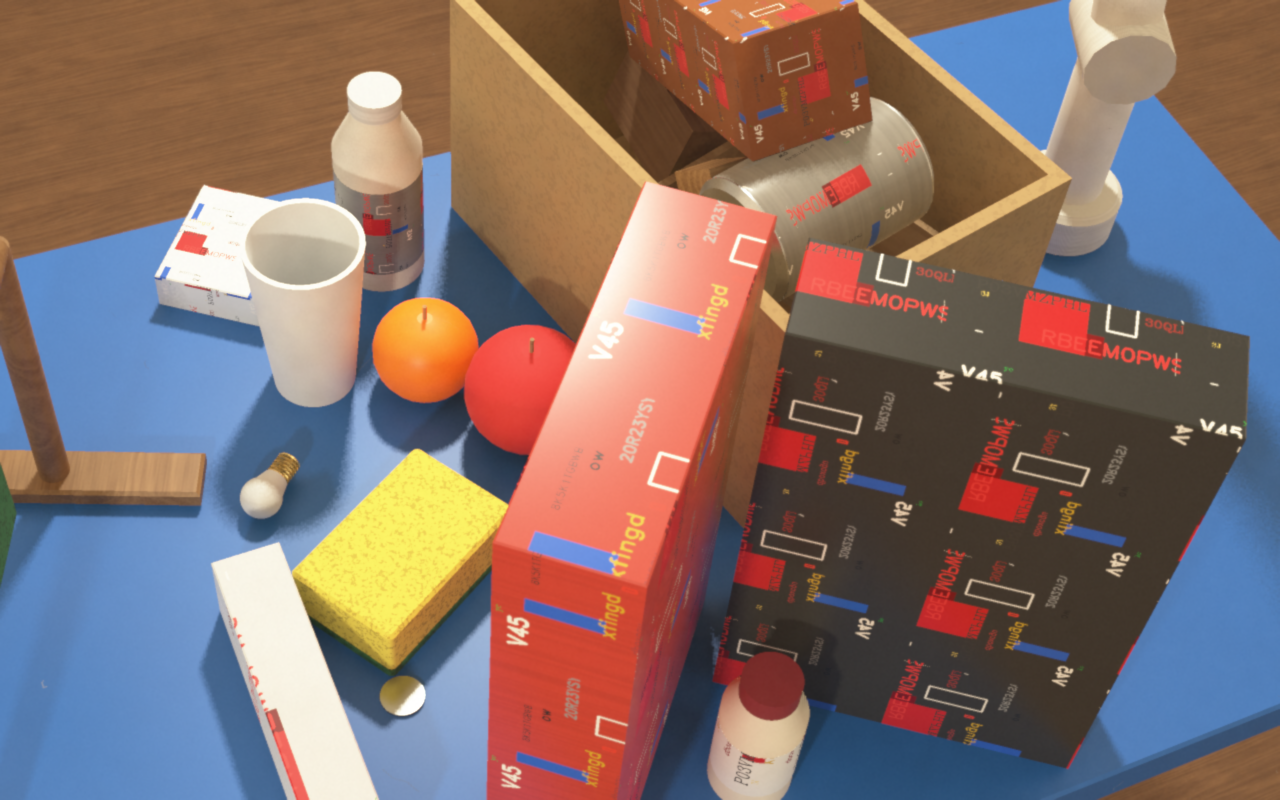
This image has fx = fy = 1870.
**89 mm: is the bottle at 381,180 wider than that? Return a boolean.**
False

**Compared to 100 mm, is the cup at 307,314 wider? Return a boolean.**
False

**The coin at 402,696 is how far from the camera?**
~968 mm.

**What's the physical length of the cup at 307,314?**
~122 mm.

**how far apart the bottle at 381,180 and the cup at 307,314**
~105 mm.

